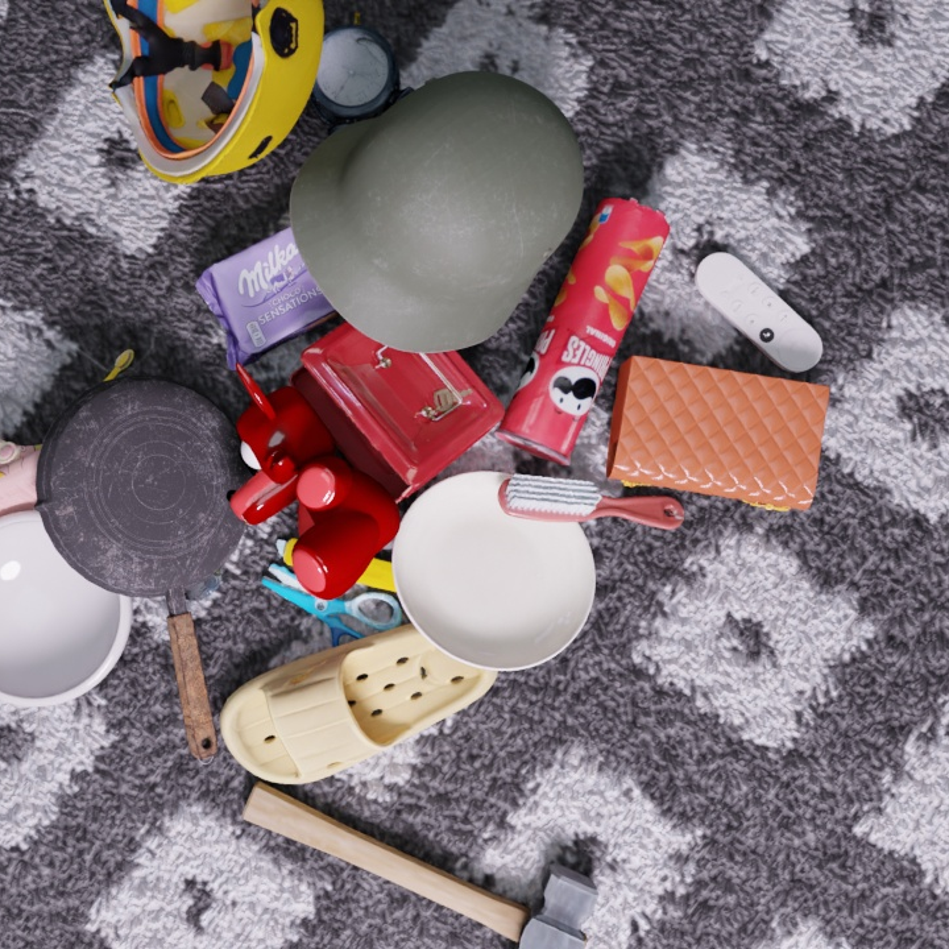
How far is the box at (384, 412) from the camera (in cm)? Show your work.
Edges: (338, 325), (451, 463)
Real size across the line of sight ≈ 16.0 cm
Size in the image = √((451 − 338)² + (463 − 325)²) = 178 px
Focal length ≈ 1210 px
Depth = focal length × real size / size in the image = 1210 × 16.0 / 178 = 108.8 cm
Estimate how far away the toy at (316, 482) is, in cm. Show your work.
Edges: (238, 365), (388, 542)
Real size across the line of sight ≈ 20.0 cm
Size in the image = √((388 − 238)² + (542 − 365)²) = 232 px
Depth = focal length × real size / size in the image = 1210 × 20.0 / 232 = 104.3 cm
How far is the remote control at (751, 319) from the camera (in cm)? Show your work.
Edges: (701, 259), (815, 365)
Real size across the line of sight ≈ 14.0 cm
Size in the image = √((815 − 701)² + (365 − 259)²) = 156 px
Depth = focal length × real size / size in the image = 1210 × 14.0 / 156 = 108.6 cm
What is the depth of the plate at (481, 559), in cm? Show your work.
Edges: (393, 571), (595, 571)
Real size across the line of sight ≈ 17.9 cm
Size in the image = 595 − 393 = 202 px
Depth = focal length × real size / size in the image = 1210 × 17.9 / 202 = 107.2 cm
